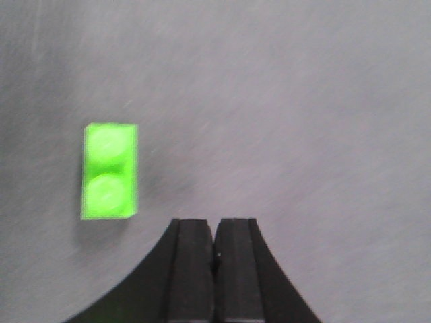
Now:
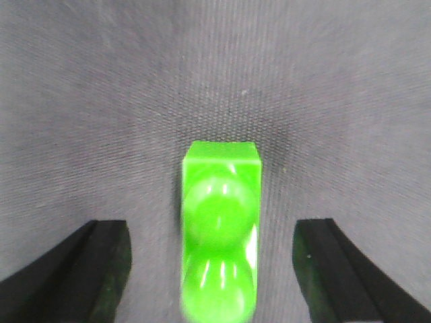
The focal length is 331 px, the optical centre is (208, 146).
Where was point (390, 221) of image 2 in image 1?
[215, 176]
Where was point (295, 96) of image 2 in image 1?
[157, 102]
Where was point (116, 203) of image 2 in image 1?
[37, 170]
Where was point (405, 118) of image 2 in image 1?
[216, 116]
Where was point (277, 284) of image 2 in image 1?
[150, 223]
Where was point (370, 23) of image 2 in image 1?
[193, 67]
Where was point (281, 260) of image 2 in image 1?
[152, 205]
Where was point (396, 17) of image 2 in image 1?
[205, 65]
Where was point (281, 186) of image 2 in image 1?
[150, 155]
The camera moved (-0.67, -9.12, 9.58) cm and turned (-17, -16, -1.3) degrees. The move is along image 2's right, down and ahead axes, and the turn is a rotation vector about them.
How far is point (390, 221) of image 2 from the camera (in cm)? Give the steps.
In image 1: (215, 176)
Lens distortion: small
Corrected for the turn = (215, 176) rotated by (17, 16, 1.3) degrees = (313, 76)
Shift in y = 76 − 221 = -145 px
Pixels from centre = 76 − 146 = -70 px
Depth = (focal length × move down − pixels from centre × move ahead) / shift = (331 × (-9.12) − (-70) × 9.58) / (-145) = (-3018.72 − (-670.6)) / (-145) = -2348.12 / (-145) = 16.2 cm
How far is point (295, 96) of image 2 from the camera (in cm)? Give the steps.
In image 1: (157, 102)
Lens distortion: small
Corrected for the turn = (157, 102) rotated by (17, 16, 1.3) degrees = (253, -6)
Shift in y = -6 − 96 = -102 px
Pixels from centre = -6 − 146 = -152 px
Depth = (focal length × move down − pixels from centre × move ahead) / shift = (331 × (-9.12) − (-152) × 9.58) / (-102) = (-3018.72 − (-1456.16)) / (-102) = -1562.56 / (-102) = 15.3 cm
